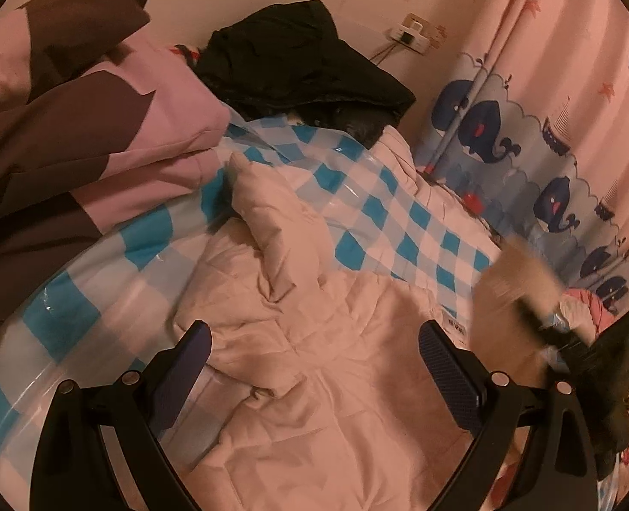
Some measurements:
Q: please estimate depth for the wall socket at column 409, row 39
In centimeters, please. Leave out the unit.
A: 59.6
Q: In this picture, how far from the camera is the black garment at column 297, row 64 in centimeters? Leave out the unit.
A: 40.6
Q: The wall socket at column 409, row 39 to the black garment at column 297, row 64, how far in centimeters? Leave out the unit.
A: 51.0
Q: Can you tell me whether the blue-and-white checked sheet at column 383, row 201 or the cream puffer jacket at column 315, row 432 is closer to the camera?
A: cream puffer jacket
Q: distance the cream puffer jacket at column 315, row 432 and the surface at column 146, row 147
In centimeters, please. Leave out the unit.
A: 21.3
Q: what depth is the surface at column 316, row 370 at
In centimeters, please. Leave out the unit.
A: 20.3
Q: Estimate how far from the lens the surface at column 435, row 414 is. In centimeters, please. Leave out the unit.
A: 21.0
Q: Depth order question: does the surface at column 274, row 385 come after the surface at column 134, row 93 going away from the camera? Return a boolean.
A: True
